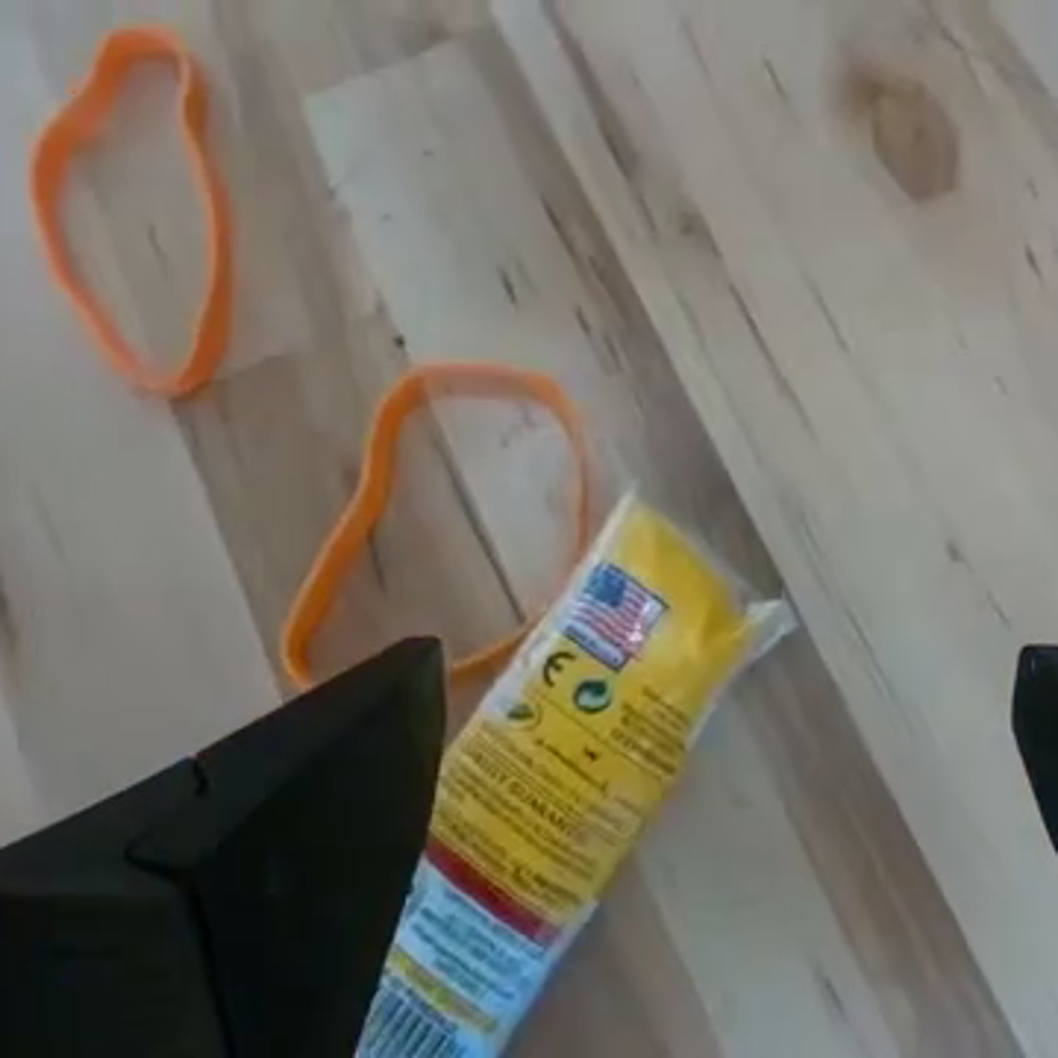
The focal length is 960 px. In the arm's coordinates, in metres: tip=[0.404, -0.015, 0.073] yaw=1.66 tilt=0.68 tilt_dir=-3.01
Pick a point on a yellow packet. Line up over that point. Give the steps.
Yellow packet: pixel (556, 777)
Going straight down, the gripper lands at: (718, 756)
Offset right in the picture ≈ -0.025 m
Offset up in the picture ≈ -0.006 m
Picture right, in the arm's axes = (cos(yaw), sin(yaw)) = (cos(1.66), sin(1.66)) = (-0.089, 0.996)
Picture up, in the arm's axes = (-sin(yaw), cos(yaw)) = (-0.996, -0.089)
Move = offset right × picture right + offset up × picture up = -0.025 × (-0.089, 0.996) + (-0.006) × (-0.996, -0.089) = (0.008, -0.024) m
Goal = tip + move = (0.404, -0.015) + (0.008, -0.024) = (0.412, -0.039) m
Length of the move = √(0.008² + (-0.024)²) = 0.025 m
Lined up already (within 0.02 m)? 0.025 ≥ 0.02, so no
